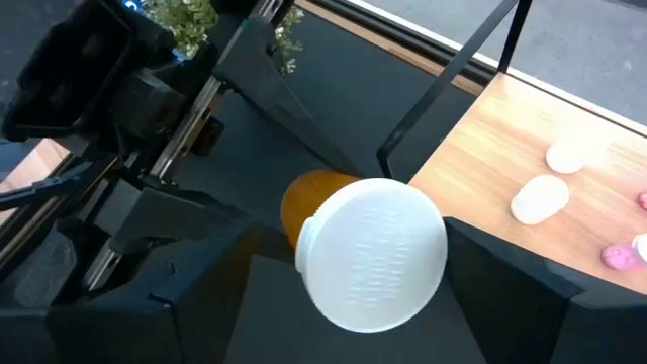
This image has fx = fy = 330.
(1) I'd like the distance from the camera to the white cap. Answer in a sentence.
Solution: The photo places the white cap at a depth of 9.0 cm.
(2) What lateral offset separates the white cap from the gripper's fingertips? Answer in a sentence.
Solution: The arm's lateral step to align the jaws with the white cap is 0.3 cm right.
